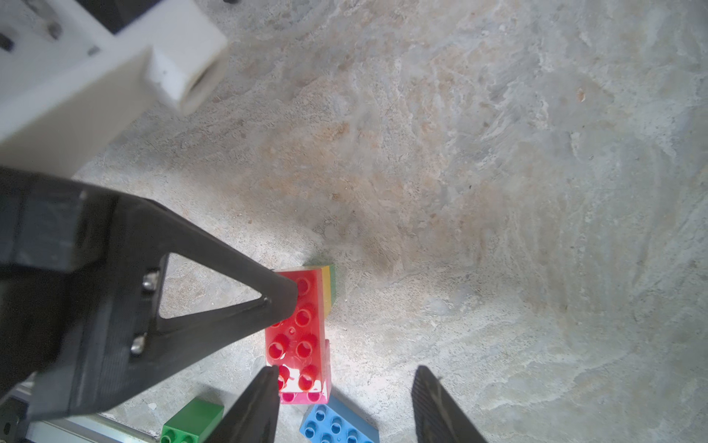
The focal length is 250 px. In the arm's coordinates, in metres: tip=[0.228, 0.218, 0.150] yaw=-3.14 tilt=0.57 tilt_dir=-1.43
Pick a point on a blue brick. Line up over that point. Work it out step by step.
Blue brick: at (333, 423)
Where the gripper would land: (358, 307)
Offset right in the image ≈ -0.021 m
Offset up in the image ≈ -0.090 m
Image right, in the arm's axes = (cos(yaw), sin(yaw)) = (cos(-3.14), sin(-3.14)) = (-1.000, -0.002)
Image up, in the arm's axes = (-sin(yaw), cos(yaw)) = (0.002, -1.000)
Move = offset right × image right + offset up × image up = -0.021 × (-1.000, -0.002) + (-0.090) × (0.002, -1.000) = (0.021, 0.090) m
Goal = tip + move = (0.228, 0.218) + (0.021, 0.090) = (0.249, 0.308) m
Distance to move = √(0.021² + 0.090²) = 0.092 m
Lined up before moving (within 0.02 m)? 0.092 ≥ 0.02, so no
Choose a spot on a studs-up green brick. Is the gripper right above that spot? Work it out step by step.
Studs-up green brick: at (193, 423)
Where the gripper would land: (358, 307)
Offset right in the image ≈ -0.140 m
Offset up in the image ≈ -0.090 m
Image right, in the arm's axes = (cos(yaw), sin(yaw)) = (cos(-3.14), sin(-3.14)) = (-1.000, -0.002)
Image up, in the arm's axes = (-sin(yaw), cos(yaw)) = (0.002, -1.000)
Move = offset right × image right + offset up × image up = -0.140 × (-1.000, -0.002) + (-0.090) × (0.002, -1.000) = (0.140, 0.090) m
Goal = tip + move = (0.228, 0.218) + (0.140, 0.090) = (0.368, 0.308) m
Distance to move = √(0.140² + 0.090²) = 0.166 m
Lined up (within 0.02 m)? 0.166 ≥ 0.02, so no
